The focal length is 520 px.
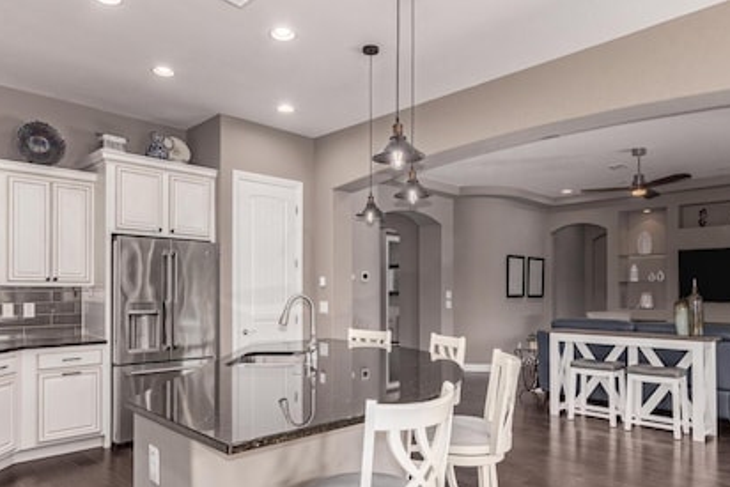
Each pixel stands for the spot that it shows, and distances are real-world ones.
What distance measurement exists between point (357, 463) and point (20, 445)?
307 centimetres

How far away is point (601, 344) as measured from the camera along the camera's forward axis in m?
5.34

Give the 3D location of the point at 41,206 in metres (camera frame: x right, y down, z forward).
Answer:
(-2.62, -0.29, 4.22)

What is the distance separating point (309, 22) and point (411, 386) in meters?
2.37

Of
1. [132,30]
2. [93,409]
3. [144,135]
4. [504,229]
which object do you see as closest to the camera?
[132,30]

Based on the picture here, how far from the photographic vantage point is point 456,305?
28.3 ft

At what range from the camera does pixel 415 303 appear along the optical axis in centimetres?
881

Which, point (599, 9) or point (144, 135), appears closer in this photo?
point (599, 9)

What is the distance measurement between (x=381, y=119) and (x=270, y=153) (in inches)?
47.6

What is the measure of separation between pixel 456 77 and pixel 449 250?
474 cm

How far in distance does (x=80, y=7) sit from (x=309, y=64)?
1.51 metres

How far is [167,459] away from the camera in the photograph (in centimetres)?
178

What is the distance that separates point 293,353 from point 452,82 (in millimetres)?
2495

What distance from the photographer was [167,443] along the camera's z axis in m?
1.79

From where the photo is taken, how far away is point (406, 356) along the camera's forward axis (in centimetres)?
326

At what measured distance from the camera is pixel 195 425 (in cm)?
156

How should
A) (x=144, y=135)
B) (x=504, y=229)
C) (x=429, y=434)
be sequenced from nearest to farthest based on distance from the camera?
(x=429, y=434) < (x=144, y=135) < (x=504, y=229)

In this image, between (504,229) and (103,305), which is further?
(504,229)

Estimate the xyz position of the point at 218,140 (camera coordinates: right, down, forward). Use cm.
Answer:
(-141, -98, 508)

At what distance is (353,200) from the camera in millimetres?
5953

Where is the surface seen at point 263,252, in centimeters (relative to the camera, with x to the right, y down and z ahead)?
(-104, 10, 532)

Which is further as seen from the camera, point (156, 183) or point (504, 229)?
point (504, 229)

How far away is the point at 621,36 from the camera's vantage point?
11.5ft
